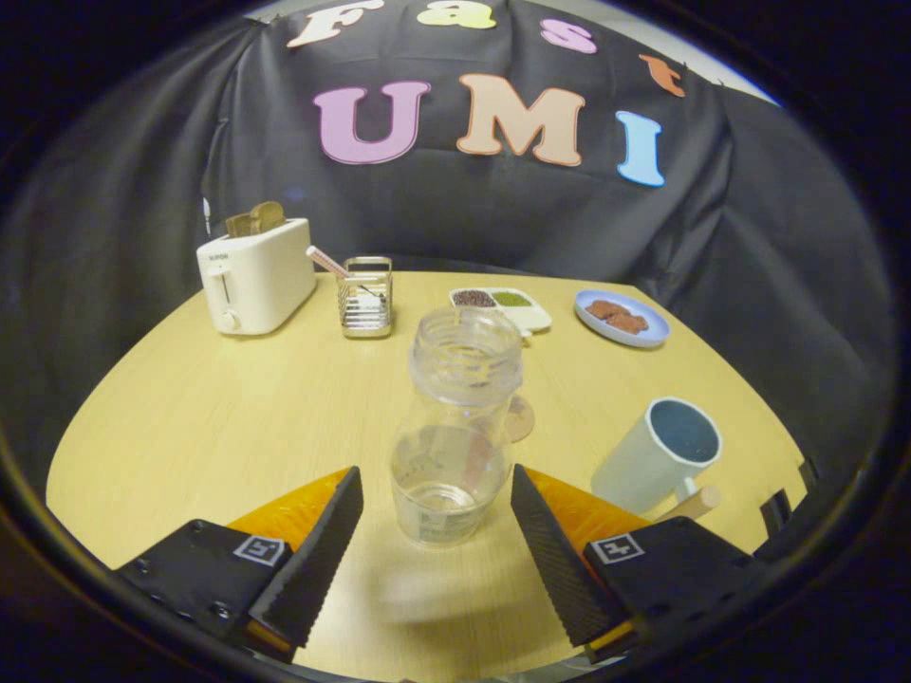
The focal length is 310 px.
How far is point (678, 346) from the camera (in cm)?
47.4
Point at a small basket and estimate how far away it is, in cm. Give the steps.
Pixel: (365, 290)
Opposite edges: (338, 296), (391, 296)
Size in pixels = 391 - 338 = 53 px
Real size ~ 6.7 cm
Distance = focal length * real size / size in pixels = 310 * 6.7 / 53 = 39.2 cm
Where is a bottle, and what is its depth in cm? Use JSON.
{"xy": [450, 468], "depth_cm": 12.0}
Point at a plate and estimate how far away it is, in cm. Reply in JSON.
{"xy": [656, 333], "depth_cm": 47.6}
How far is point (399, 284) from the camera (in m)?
0.56
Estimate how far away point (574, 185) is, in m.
0.65
